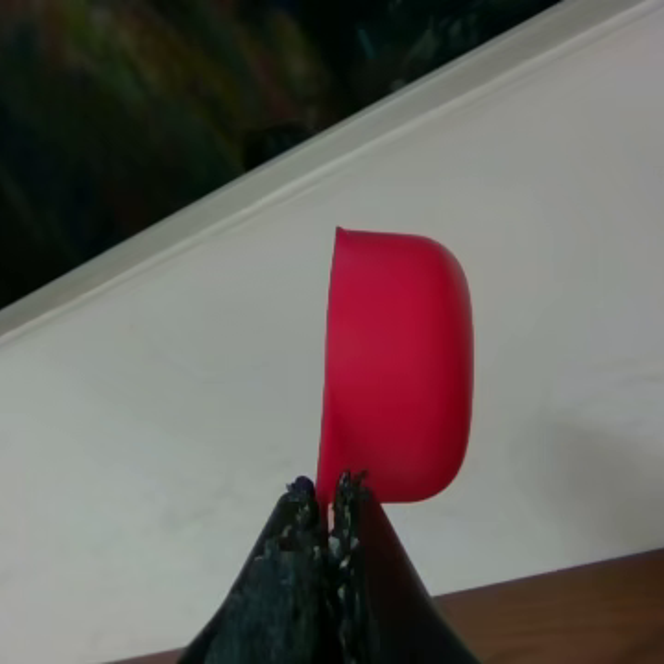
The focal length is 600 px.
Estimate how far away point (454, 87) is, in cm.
37.3
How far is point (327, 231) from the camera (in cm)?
41.4
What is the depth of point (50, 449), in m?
0.548
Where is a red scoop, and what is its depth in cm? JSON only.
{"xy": [397, 415], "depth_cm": 10.4}
